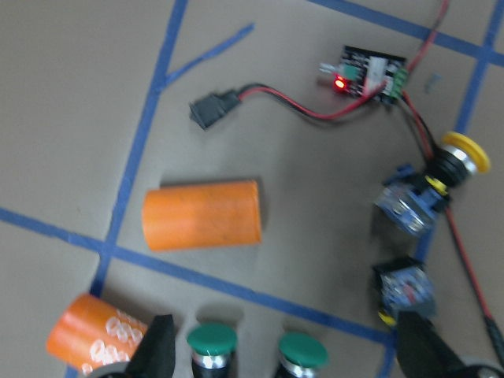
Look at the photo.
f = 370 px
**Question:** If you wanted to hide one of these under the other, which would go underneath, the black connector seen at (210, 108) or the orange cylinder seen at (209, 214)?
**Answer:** The black connector

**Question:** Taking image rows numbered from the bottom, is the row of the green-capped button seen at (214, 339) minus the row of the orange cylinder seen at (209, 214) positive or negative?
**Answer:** Negative

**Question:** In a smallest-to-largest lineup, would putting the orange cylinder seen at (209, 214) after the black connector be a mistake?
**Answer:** No

